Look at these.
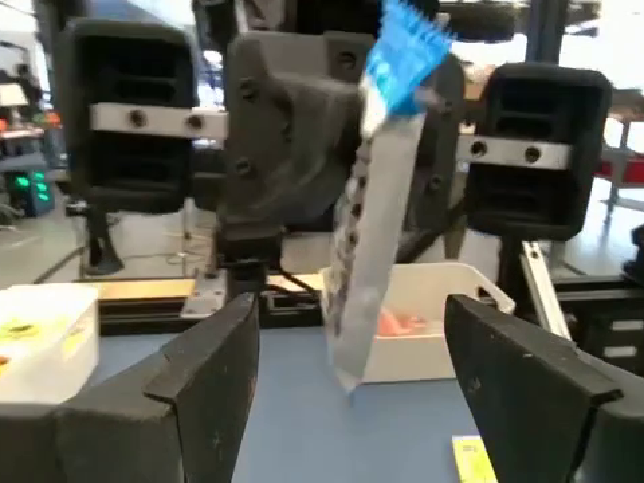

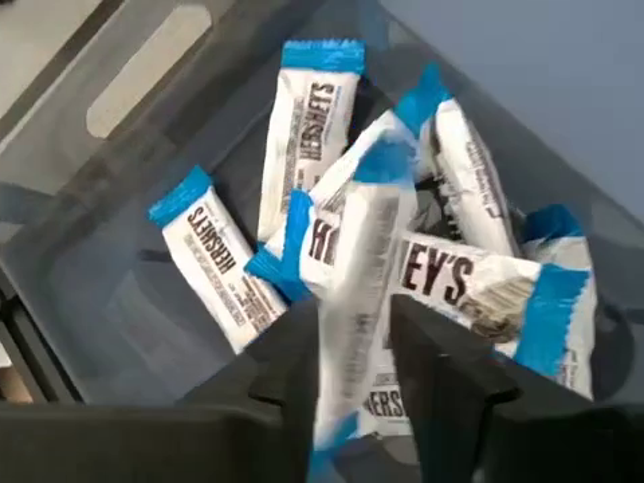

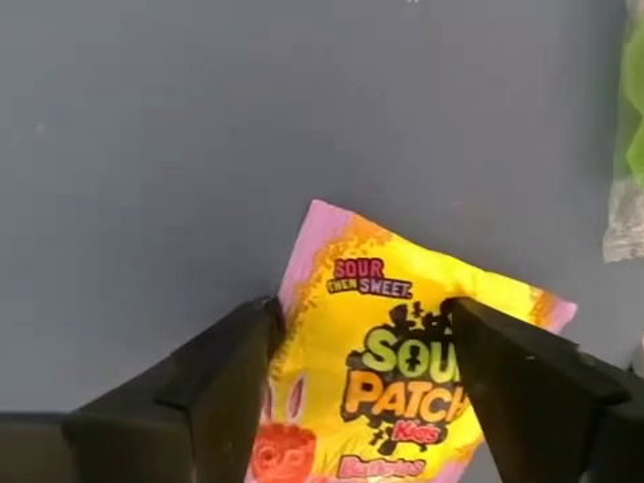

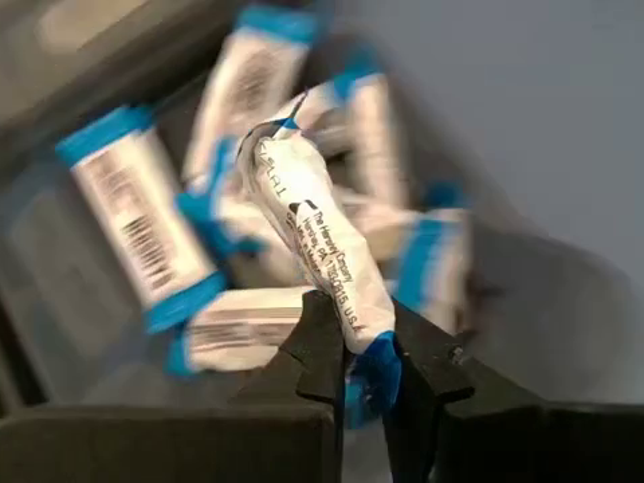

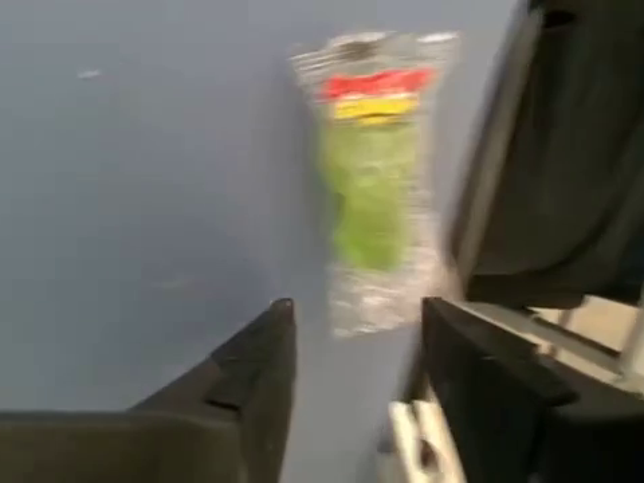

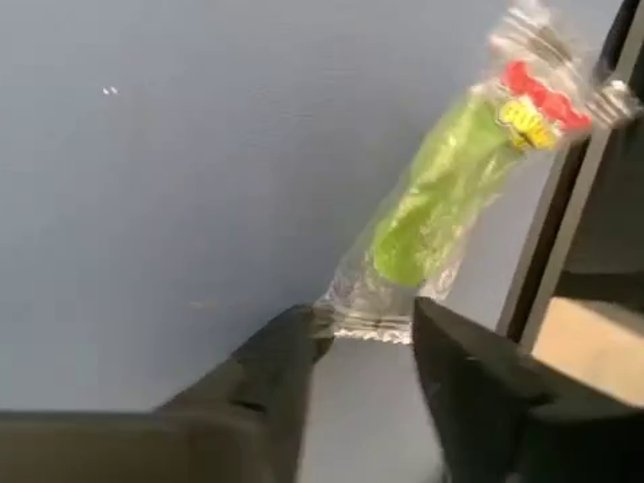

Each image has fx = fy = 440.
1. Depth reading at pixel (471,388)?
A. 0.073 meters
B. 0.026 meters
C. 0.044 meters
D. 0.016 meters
A.
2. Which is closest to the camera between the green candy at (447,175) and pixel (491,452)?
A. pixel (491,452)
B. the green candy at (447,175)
A.
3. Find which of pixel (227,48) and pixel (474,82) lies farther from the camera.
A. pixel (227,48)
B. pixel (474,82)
B.
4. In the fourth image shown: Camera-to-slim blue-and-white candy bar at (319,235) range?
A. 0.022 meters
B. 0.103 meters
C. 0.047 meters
B.
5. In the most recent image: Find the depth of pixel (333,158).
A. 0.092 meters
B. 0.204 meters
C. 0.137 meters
A.
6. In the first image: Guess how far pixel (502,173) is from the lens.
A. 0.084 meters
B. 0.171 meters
B.
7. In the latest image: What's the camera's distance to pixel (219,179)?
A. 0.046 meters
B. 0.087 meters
B.
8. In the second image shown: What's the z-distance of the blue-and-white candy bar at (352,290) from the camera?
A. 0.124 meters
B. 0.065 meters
A.
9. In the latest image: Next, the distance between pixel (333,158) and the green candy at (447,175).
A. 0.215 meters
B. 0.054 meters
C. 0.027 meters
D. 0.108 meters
C.
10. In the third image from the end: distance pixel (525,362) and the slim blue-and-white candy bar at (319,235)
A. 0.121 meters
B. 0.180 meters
A.
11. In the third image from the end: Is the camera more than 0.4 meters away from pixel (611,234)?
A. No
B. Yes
A.
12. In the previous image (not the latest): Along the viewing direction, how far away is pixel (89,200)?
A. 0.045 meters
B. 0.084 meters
B.
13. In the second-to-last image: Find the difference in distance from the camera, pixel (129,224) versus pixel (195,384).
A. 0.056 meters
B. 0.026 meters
B.
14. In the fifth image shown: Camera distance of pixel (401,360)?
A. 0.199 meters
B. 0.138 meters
B.
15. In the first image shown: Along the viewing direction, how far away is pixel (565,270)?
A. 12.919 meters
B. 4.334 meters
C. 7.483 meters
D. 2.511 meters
D.
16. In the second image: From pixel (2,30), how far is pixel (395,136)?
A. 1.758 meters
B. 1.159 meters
A.
